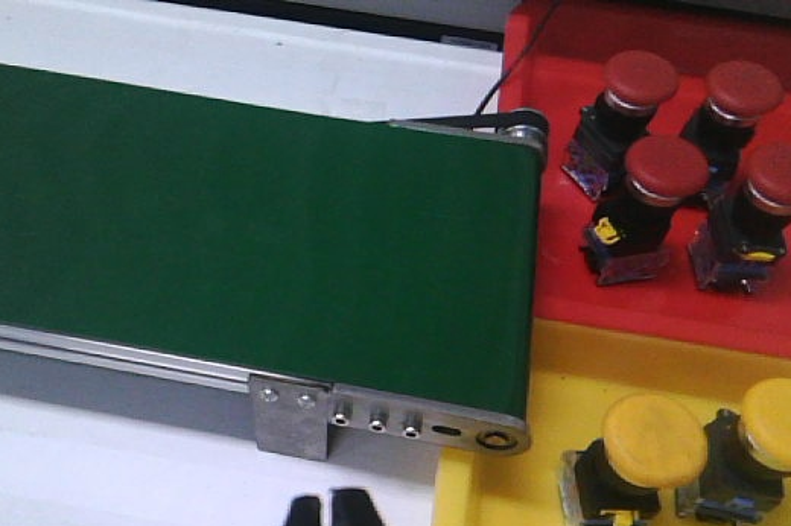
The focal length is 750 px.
Am I right that the yellow button at (654, 440) is wider than 0.089 m? Return a boolean.
false
How far is the yellow button at (654, 440) located from the red tray at (557, 79)? Roughly is fine.
0.31 m
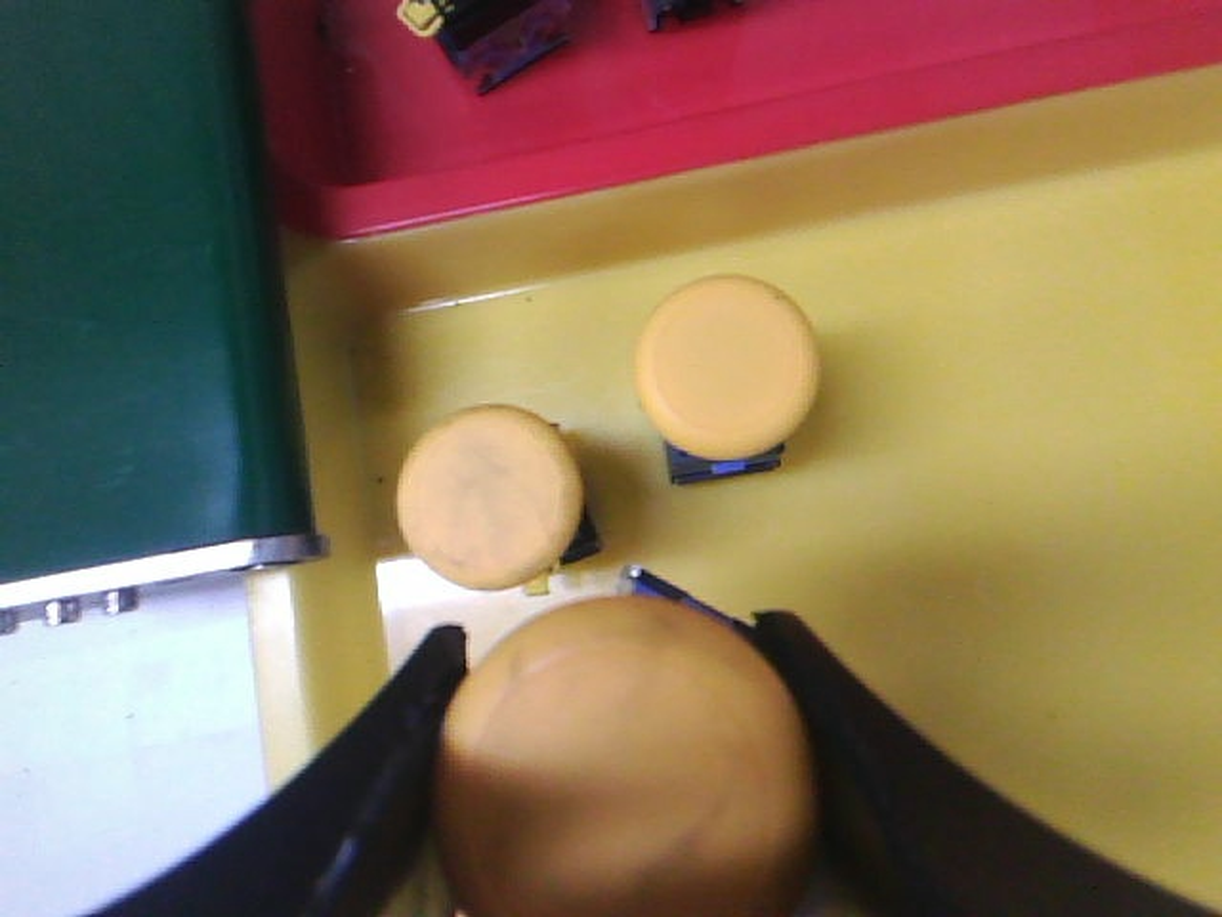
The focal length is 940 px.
How far is the yellow tray at (990, 511) located from the red tray at (384, 138)? Roughly is fine.
0.20 m
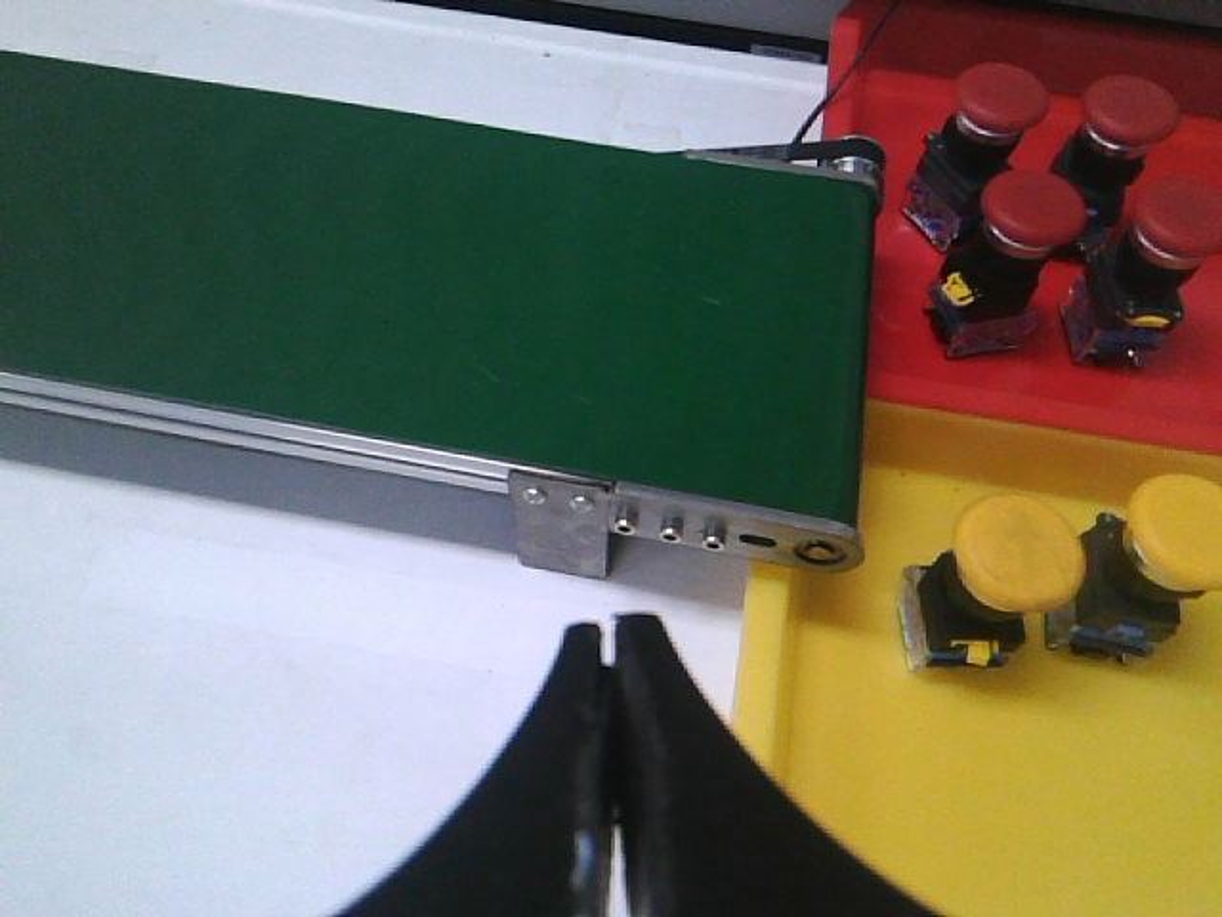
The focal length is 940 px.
How far is the metal bracket at (562, 514) located from the yellow tray at (1045, 784)? Roughly is fine.
0.18 m
